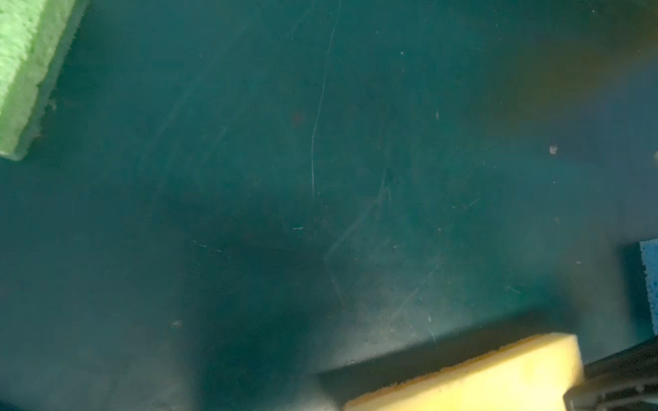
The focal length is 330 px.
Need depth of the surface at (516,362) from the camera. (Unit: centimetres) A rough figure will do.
Around 14 cm

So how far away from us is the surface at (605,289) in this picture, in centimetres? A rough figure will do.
Around 18 cm

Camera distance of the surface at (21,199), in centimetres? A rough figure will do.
Around 13 cm

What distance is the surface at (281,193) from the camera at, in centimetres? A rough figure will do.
Around 15 cm

